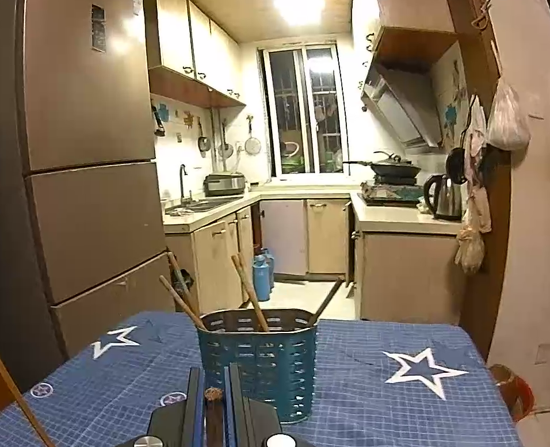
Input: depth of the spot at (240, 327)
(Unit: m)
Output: approx. 0.465 m
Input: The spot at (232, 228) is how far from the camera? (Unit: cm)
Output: approx. 227.5 cm
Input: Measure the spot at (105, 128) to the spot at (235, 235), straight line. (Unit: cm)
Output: approx. 141.5 cm
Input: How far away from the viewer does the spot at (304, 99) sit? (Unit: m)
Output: approx. 3.414 m
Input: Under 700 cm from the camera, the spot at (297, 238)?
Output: yes
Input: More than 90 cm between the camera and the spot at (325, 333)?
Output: no
